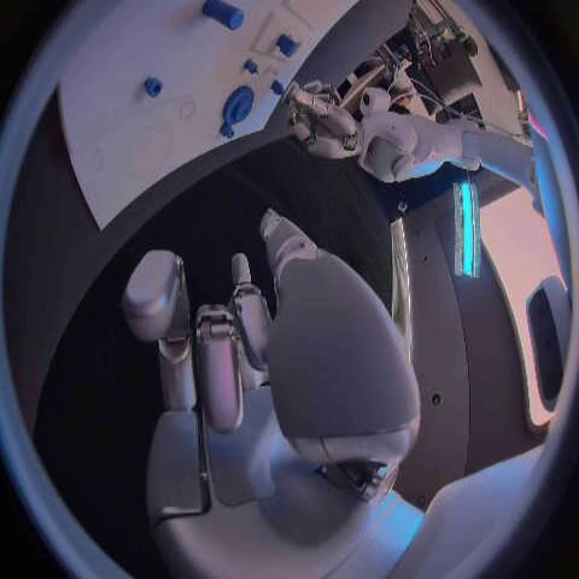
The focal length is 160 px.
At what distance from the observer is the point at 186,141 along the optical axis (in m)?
0.175

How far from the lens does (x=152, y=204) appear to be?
0.214m

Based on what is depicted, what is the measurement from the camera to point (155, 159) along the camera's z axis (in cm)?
14.7

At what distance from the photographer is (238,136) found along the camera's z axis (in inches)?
11.24

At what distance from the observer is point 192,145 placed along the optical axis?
0.192m

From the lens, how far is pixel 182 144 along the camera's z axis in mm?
173

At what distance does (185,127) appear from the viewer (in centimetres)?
15.2
